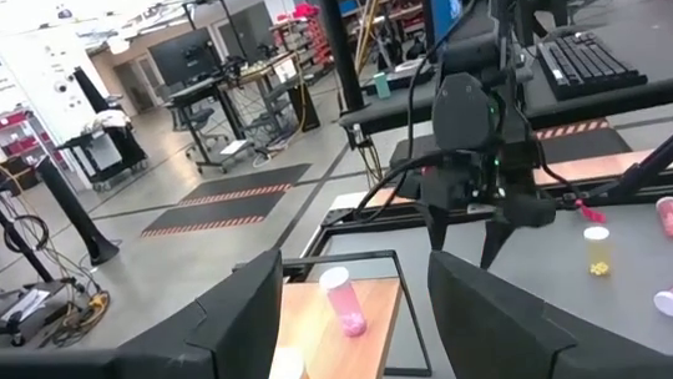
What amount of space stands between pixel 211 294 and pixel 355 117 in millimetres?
985

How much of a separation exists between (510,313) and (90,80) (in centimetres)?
542.6

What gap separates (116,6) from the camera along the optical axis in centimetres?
450.6

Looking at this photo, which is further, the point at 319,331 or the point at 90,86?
the point at 90,86

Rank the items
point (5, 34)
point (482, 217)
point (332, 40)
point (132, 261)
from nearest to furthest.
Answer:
point (482, 217)
point (332, 40)
point (132, 261)
point (5, 34)

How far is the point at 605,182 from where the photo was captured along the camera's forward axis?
65.7 centimetres

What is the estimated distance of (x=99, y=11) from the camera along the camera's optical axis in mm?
4434

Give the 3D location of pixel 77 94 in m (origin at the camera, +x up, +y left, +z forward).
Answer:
(1.089, 2.955, 4.471)

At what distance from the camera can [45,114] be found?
4207 mm

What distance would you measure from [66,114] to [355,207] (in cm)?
474.2

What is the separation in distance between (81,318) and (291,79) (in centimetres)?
322.2

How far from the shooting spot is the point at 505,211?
44.6 centimetres

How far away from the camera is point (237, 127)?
179.49 inches

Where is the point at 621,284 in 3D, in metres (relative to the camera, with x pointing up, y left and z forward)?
(-0.115, -0.342, 0.493)

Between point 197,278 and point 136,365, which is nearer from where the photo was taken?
point 136,365

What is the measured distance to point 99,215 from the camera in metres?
4.46

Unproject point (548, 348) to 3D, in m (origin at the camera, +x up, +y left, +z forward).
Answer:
(-0.023, -0.031, 0.060)

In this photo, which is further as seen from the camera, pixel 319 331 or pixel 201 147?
pixel 201 147

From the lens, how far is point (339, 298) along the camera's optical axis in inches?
13.59

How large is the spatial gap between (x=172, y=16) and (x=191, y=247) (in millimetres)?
3185

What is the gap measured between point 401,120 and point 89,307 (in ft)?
8.49

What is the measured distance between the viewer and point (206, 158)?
4.50 meters

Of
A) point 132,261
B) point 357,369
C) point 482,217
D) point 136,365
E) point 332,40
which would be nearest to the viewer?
point 136,365
